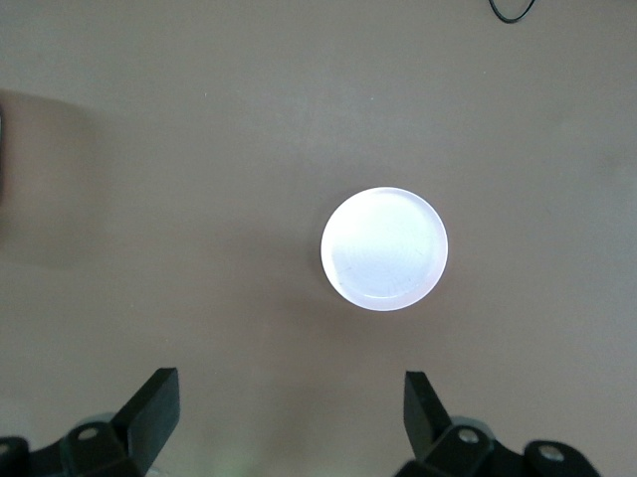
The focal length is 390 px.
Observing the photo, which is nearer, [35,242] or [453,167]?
[453,167]

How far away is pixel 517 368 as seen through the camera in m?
0.603

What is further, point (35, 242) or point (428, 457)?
point (35, 242)

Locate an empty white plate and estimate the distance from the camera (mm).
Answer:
[383,248], 574 mm

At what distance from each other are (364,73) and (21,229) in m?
0.582

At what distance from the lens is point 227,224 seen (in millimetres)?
587

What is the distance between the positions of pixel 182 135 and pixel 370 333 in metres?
0.415

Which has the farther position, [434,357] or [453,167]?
[434,357]

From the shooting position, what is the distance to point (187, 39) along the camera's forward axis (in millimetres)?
546

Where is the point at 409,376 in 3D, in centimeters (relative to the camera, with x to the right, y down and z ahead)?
(3.3, 5.1, 14.3)

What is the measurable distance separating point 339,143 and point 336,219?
0.110 metres

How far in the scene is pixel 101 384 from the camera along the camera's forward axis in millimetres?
641

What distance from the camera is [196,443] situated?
2.136 ft

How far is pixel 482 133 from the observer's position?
548 millimetres

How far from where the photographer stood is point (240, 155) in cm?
56.9

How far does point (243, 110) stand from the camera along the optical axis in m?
0.558

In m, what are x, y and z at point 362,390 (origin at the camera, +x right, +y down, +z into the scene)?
(0.067, 0.243, 0.621)

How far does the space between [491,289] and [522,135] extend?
230 mm
